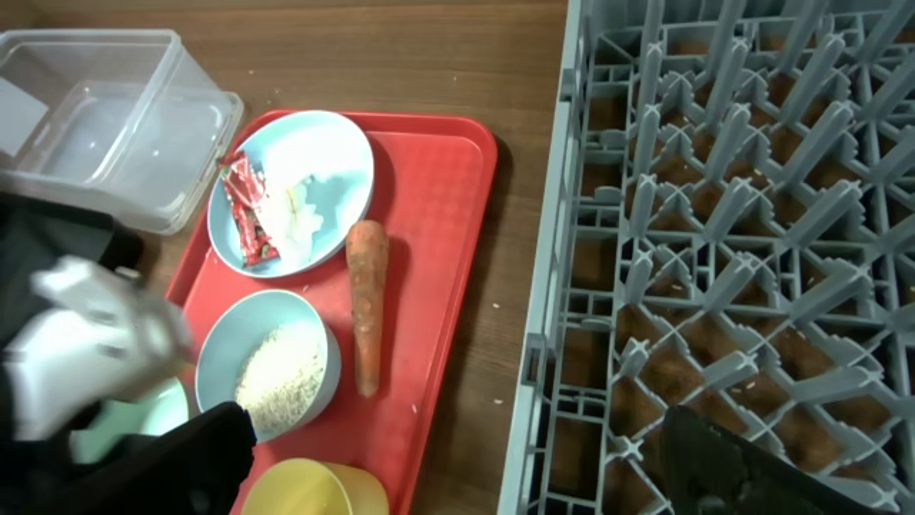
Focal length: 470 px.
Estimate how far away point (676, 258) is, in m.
0.320
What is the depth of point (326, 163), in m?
0.472
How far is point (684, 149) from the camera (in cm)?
36.2
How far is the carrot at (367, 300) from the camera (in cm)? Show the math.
Real size ≈ 14.3 cm
Edges: (367, 221), (367, 396)
Size in pixels = 396 − 221 = 175 px
Distance = focal length × real size / size in pixels = 470 × 14.3 / 175 = 38.4 cm
